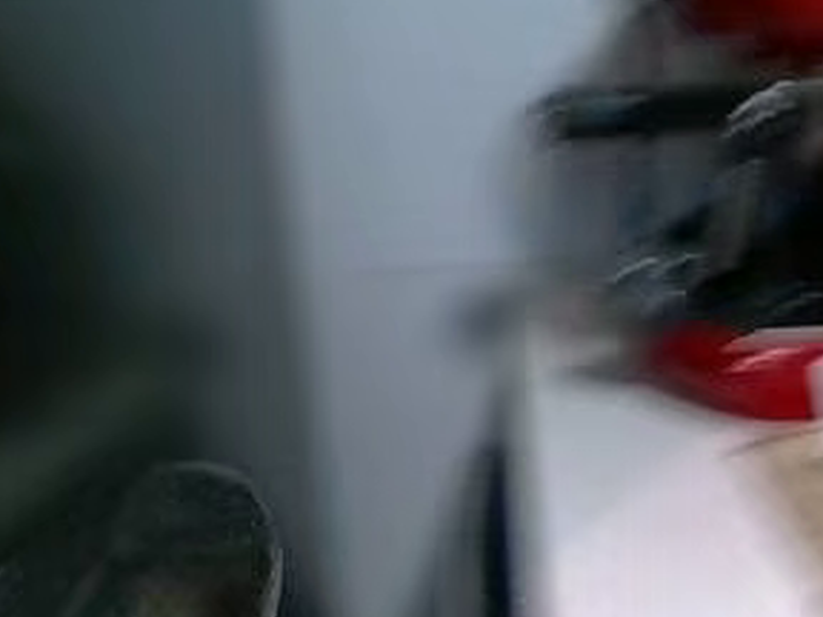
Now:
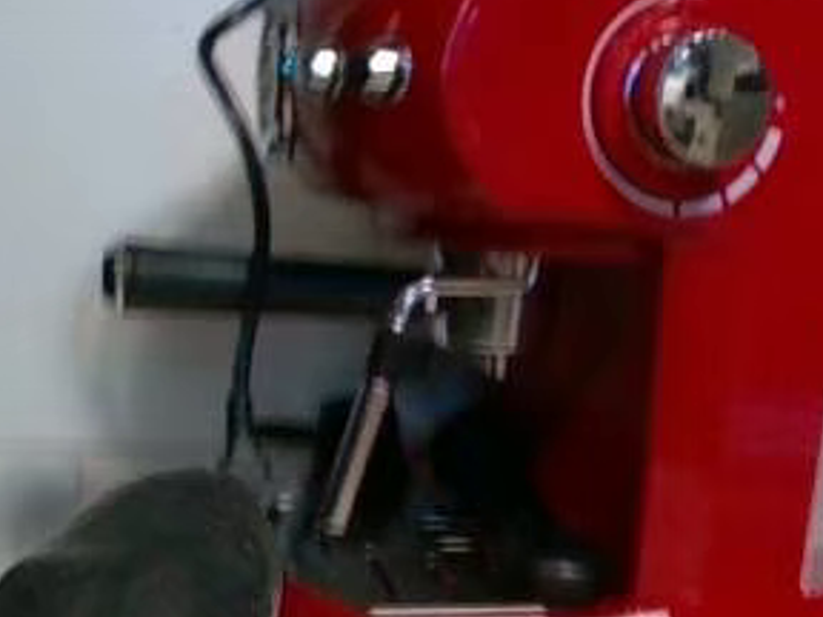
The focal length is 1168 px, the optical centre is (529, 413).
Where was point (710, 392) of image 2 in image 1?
out of view
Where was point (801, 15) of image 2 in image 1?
out of view
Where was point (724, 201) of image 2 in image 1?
out of view
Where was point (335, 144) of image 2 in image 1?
out of view
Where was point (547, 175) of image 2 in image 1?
out of view
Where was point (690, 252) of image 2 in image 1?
out of view
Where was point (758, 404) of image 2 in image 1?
out of view
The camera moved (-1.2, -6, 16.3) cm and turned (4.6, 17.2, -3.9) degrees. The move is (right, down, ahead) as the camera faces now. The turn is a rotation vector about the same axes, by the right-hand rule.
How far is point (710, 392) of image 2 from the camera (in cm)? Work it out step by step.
Match in image 1: out of view, so can't triangulate
Depth by eye ≈ 41.1 cm
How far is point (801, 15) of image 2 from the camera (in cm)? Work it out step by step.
Match in image 1: out of view, so can't triangulate
Depth by eye ≈ 38.3 cm
